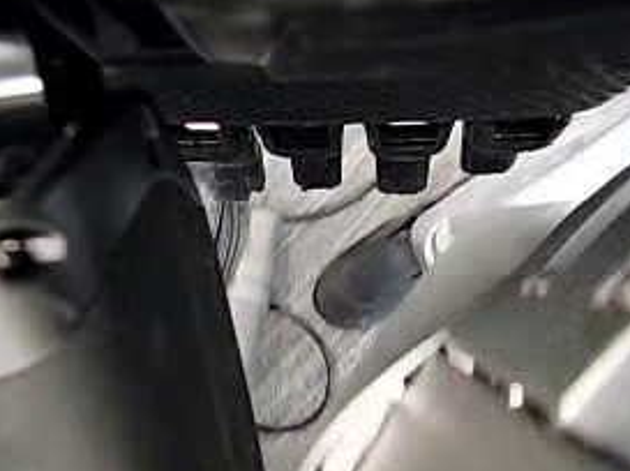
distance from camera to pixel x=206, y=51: 0.065 m
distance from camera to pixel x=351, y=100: 0.082 m
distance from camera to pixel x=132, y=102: 0.063 m
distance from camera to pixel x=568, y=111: 0.090 m
